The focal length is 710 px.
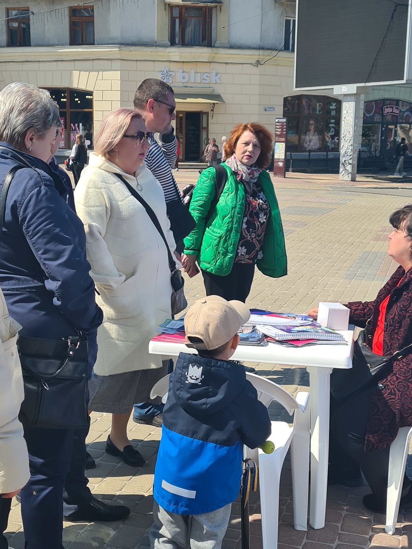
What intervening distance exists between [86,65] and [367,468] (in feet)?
95.6

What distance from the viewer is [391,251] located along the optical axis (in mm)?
3592

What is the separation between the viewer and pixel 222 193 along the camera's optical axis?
4982 mm

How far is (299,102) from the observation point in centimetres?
3296

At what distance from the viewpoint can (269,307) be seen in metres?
7.85

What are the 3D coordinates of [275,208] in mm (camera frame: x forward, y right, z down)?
(5136, 497, -476)

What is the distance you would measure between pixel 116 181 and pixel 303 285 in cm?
569

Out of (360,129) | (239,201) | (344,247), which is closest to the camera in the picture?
(239,201)

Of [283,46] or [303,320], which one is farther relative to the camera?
[283,46]

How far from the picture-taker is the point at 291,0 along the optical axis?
31.1 meters

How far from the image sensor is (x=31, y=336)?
253cm

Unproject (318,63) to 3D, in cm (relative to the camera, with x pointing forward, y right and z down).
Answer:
(2476, 385, -723)

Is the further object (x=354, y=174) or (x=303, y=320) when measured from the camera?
(x=354, y=174)

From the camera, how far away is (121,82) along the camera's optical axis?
29985mm

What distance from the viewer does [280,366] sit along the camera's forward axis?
20.0 feet

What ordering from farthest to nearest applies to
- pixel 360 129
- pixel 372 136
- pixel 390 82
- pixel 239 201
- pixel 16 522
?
pixel 372 136
pixel 360 129
pixel 390 82
pixel 239 201
pixel 16 522

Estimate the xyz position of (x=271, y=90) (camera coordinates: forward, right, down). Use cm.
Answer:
(3136, 284, -802)

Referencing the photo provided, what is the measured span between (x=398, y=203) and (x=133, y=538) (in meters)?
17.3

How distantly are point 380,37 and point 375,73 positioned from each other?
103 centimetres

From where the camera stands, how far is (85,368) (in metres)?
2.61

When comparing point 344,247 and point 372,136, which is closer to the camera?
point 344,247

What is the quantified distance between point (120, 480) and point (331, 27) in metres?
22.7

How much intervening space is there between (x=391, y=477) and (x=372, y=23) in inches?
838
